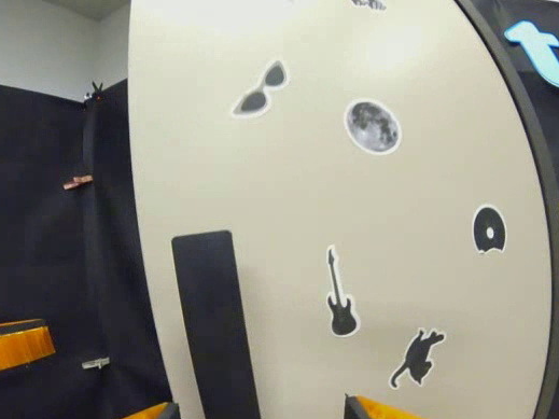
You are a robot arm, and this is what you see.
Q: I wonder if the surface at column 457, row 262 is further away from the camera than the surface at column 128, row 277. Answer in JSON.
A: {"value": false}
Q: depth of the surface at column 17, row 40
(Unit: mm) Answer in JSON.
A: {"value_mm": 1111}
Q: I'm trying to tell which is farther from the camera, the surface at column 60, row 77 or the surface at column 50, row 157. Answer in JSON.
A: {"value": "surface at column 60, row 77"}
Q: In this picture, how far from the camera is the surface at column 55, row 59? (Unit: mm) Answer in JSON.
A: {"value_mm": 1297}
Q: Depth of the surface at column 531, row 262 from the viewer? (Unit: mm) Answer in JSON.
A: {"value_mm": 233}
Q: Judging from the image, how far is the surface at column 17, row 40 from the surface at column 457, row 262? (Unit: mm) Answer in JSON.
A: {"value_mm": 1910}
Q: What distance is there between the surface at column 50, row 157 and the surface at column 55, row 59? (Unit: mm) Answer in JSON.
A: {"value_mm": 737}
